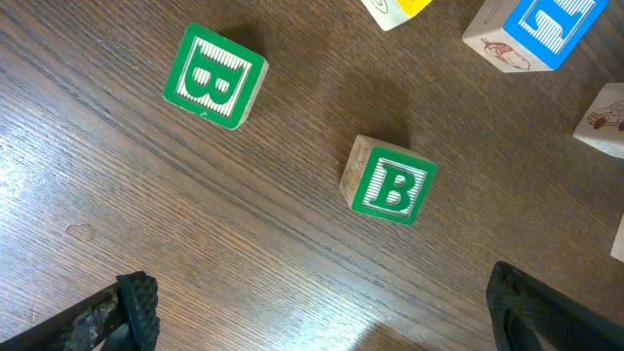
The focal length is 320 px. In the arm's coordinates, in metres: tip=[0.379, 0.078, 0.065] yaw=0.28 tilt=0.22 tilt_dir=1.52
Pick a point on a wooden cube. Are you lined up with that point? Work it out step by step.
Wooden cube: pixel (391, 18)
Spot straight below the gripper: (301, 206)
Offset right in the picture ≈ 0.037 m
Offset up in the picture ≈ 0.087 m
Picture right, in the arm's axes = (cos(yaw), sin(yaw)) = (cos(0.28), sin(0.28)) = (0.961, 0.276)
Picture up, in the arm's axes = (-sin(yaw), cos(yaw)) = (-0.276, 0.961)
Move = offset right * picture right + offset up * picture up = 0.037 * (0.961, 0.276) + 0.087 * (-0.276, 0.961) = (0.012, 0.094) m
New position = tip + move = (0.379, 0.078) + (0.012, 0.094) = (0.391, 0.172) m
Distance to move = sqrt(0.012^2 + 0.094^2) = 0.095 m
Lined up (within 0.02 m)? 0.095 >= 0.02, so no
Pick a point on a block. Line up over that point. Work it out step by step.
Block: pixel (217, 74)
Spot straight below the gripper: (301, 206)
Offset right in the picture ≈ -0.031 m
Offset up in the picture ≈ 0.064 m
Picture right, in the arm's axes = (cos(yaw), sin(yaw)) = (cos(0.28), sin(0.28)) = (0.961, 0.276)
Picture up, in the arm's axes = (-sin(yaw), cos(yaw)) = (-0.276, 0.961)
Move = offset right * picture right + offset up * picture up = -0.031 * (0.961, 0.276) + 0.064 * (-0.276, 0.961) = (-0.047, 0.053) m
New position = tip + move = (0.379, 0.078) + (-0.047, 0.053) = (0.332, 0.131) m
Distance to move = sqrt((-0.047)^2 + 0.053^2) = 0.071 m
Lined up before the move (within 0.02 m)? 0.071 >= 0.02, so no
